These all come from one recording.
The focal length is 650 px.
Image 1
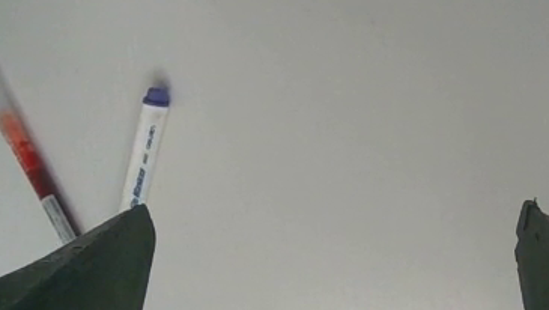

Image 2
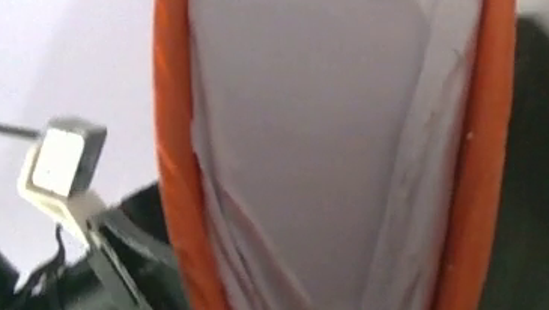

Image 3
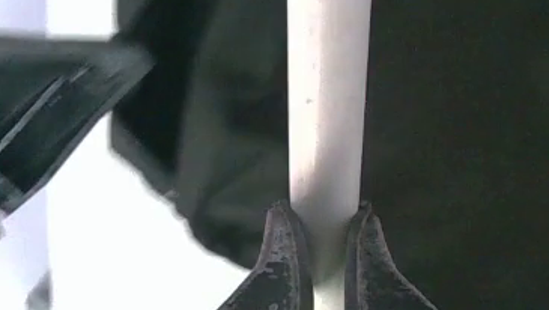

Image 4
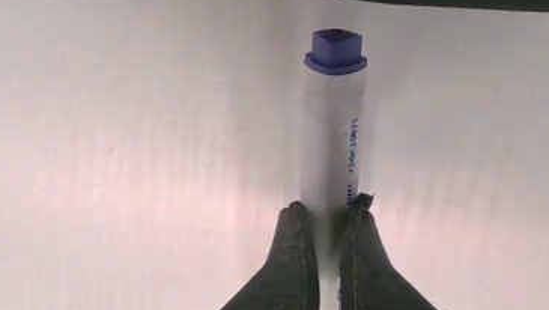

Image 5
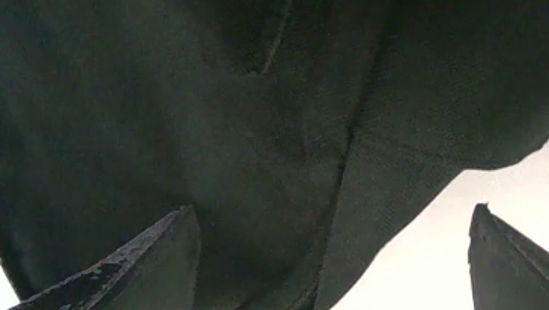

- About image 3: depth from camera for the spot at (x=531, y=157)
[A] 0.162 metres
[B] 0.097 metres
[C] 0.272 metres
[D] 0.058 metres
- C
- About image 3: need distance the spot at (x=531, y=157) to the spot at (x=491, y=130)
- 0.021 metres.
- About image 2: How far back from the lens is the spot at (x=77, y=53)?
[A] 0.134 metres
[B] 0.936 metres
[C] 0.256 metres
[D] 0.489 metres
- B
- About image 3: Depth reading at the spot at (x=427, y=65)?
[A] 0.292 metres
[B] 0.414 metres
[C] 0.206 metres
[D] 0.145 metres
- A
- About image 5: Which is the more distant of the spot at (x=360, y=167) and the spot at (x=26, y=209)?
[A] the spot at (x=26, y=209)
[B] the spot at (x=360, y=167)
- A
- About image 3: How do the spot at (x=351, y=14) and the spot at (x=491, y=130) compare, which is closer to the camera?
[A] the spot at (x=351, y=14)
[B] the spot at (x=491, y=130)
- A
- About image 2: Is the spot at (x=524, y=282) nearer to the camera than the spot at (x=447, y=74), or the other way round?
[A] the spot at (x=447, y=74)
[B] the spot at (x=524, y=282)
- A
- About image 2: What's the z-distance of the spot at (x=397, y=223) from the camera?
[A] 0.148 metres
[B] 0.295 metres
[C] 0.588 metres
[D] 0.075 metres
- D
